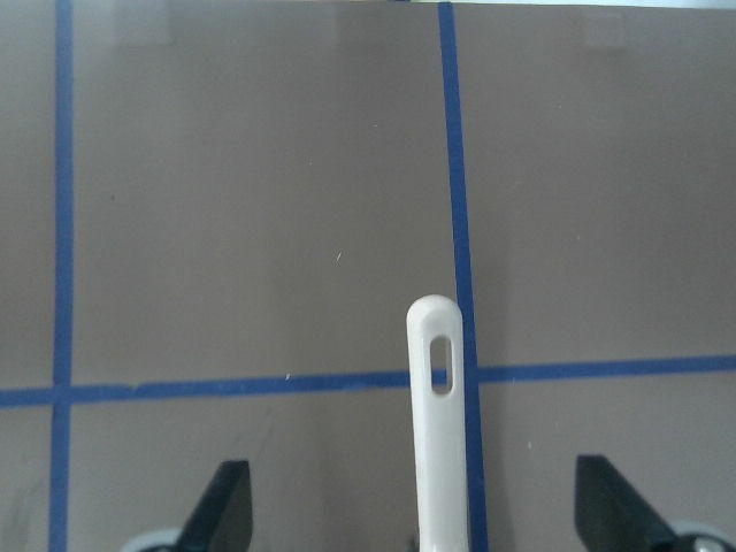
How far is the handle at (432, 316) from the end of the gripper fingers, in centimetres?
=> About 16.7 centimetres
